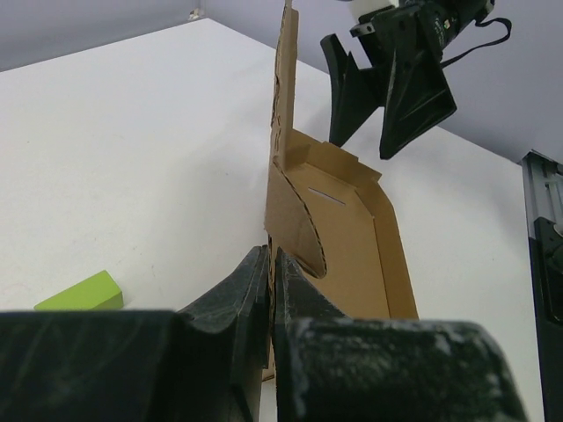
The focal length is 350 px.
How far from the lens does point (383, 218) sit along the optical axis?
0.387 metres

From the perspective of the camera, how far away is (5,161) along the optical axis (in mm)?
338

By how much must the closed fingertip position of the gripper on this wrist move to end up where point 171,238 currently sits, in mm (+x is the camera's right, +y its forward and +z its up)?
(-103, 177, -7)

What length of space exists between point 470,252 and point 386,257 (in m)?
0.137

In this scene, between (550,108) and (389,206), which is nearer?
(389,206)

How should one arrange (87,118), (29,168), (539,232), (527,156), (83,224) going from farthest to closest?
(527,156) → (539,232) → (87,118) → (29,168) → (83,224)

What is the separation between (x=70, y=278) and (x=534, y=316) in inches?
18.36

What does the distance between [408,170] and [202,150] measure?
30.2 cm

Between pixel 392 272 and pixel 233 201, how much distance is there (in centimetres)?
18.3

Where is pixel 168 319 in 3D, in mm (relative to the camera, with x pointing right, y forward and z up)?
(-12, 35, -11)

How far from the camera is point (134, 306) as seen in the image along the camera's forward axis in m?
0.274

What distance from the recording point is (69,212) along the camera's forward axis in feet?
1.042

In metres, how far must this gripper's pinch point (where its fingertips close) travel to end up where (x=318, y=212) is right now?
0.216

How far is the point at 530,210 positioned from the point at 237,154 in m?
0.460

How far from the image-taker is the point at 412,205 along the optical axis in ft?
1.501

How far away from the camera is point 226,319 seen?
0.070 meters

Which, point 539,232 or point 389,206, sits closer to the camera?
point 389,206

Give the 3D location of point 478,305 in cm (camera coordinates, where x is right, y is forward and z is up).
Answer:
(20.8, 36.7, -9.8)

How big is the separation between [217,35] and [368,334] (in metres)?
0.758

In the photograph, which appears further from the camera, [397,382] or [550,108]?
[550,108]

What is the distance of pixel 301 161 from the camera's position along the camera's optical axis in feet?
1.220

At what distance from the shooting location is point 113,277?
286mm

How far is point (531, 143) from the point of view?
63.3 centimetres

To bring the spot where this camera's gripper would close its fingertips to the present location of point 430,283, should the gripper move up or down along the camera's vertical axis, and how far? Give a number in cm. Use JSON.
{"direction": "down", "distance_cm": 5.9}

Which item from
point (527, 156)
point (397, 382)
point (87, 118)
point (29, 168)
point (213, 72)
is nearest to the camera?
point (397, 382)

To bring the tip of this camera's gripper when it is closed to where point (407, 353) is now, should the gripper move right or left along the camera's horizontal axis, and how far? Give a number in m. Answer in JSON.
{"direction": "right", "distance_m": 0.016}

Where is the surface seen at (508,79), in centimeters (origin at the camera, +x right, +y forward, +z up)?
(39.0, 59.4, 23.6)
